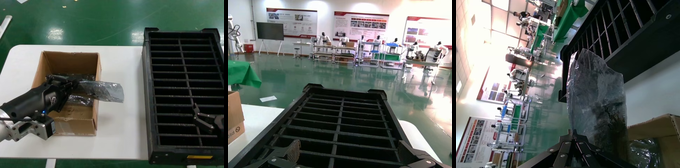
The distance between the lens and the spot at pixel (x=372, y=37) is 19 ft.
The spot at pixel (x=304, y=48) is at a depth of 20 ft.
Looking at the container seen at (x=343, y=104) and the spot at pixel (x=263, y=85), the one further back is the spot at pixel (x=263, y=85).
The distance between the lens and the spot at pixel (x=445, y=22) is 17 ft.
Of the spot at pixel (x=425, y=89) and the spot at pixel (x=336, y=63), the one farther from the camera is the spot at pixel (x=336, y=63).
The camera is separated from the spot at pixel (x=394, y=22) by 18 ft.
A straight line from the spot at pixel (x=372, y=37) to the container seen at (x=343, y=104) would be 19 ft long.
